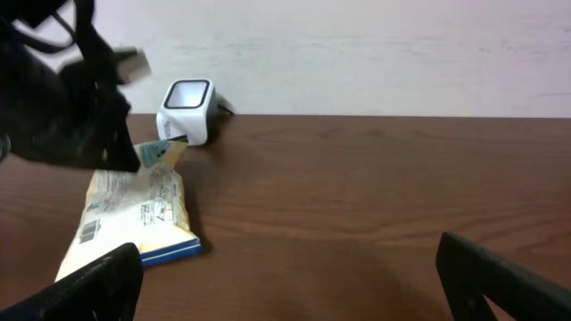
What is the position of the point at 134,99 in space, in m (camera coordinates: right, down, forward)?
(-0.327, -0.132, 0.633)

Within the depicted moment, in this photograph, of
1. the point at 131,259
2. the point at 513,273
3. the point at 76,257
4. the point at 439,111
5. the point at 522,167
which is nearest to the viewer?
the point at 513,273

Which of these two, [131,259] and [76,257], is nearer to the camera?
[131,259]

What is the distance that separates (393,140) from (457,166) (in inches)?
4.32

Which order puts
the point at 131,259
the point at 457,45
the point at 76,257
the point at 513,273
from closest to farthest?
the point at 513,273, the point at 131,259, the point at 76,257, the point at 457,45

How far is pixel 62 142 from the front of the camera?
22.1 cm

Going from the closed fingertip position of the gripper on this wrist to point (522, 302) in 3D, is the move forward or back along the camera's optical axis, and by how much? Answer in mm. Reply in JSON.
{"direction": "back", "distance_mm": 33}

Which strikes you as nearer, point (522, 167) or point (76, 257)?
point (76, 257)

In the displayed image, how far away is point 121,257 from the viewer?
0.084 meters

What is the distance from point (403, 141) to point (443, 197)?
0.153 metres

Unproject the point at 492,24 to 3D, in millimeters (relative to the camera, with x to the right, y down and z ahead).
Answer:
(357, -229, 487)

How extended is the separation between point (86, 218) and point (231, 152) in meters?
0.232

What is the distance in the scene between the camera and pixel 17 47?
0.193 metres

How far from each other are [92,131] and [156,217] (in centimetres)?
11.1

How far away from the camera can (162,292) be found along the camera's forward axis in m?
0.268

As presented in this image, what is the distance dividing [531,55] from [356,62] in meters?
0.302

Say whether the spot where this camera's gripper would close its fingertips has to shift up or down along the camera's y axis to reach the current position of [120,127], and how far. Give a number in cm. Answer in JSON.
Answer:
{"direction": "up", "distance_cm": 6.4}

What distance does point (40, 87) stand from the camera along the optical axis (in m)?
0.204

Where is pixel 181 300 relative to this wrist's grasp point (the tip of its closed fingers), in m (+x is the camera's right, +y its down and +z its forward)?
(-0.092, 0.093, 0.166)

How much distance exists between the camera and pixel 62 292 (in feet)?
0.210

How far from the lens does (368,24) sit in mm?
507

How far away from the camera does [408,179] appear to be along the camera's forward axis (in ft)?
1.325

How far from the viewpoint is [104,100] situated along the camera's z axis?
0.234 meters

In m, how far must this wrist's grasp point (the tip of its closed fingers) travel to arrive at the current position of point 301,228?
0.242

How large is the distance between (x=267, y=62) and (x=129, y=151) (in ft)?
1.133

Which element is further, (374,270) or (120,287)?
(374,270)

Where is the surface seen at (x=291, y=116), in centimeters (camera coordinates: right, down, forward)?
(1.8, -9.0, 60.6)
